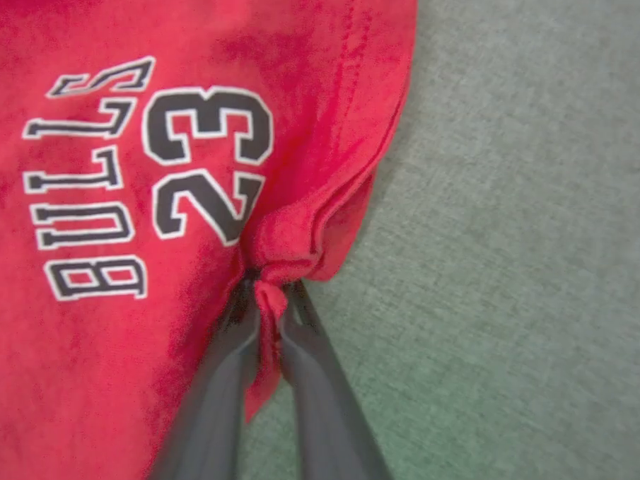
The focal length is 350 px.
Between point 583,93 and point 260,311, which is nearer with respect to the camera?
point 260,311

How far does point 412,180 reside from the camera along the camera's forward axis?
10.5 centimetres

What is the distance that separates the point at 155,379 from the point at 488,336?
91 mm

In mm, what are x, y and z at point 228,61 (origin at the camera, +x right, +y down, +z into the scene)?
(-23, -45, 85)

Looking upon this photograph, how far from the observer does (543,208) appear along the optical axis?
0.362ft

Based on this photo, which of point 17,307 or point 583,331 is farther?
point 583,331

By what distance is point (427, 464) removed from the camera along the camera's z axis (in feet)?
0.341

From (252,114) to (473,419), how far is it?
10.4 cm

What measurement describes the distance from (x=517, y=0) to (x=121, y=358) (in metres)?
0.155

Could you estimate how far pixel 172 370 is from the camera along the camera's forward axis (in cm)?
8.1

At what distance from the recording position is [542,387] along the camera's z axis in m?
0.109

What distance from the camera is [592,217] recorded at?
0.112 meters

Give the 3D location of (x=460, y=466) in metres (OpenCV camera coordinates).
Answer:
(0.040, 0.065, 0.105)

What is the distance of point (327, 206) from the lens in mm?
92

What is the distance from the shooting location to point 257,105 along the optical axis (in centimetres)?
8.7

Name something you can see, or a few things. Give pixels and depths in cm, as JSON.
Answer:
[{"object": "leg hem", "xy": [385, 122], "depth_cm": 10.0}]

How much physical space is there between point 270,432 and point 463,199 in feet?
0.284

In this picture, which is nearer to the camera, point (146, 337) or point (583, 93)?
point (146, 337)
